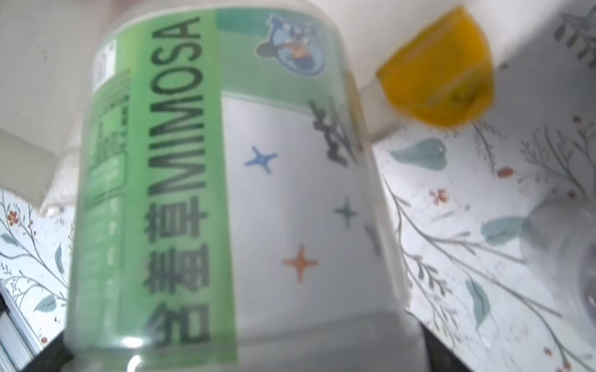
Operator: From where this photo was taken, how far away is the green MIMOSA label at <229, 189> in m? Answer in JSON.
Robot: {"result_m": 0.065}
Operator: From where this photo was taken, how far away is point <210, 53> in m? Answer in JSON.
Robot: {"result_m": 0.071}
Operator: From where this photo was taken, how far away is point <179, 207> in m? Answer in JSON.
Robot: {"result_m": 0.062}
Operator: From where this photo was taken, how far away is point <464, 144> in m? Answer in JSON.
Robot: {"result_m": 0.217}
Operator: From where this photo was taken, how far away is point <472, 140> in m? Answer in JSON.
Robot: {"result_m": 0.216}
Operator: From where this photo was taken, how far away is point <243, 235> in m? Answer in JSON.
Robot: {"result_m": 0.063}
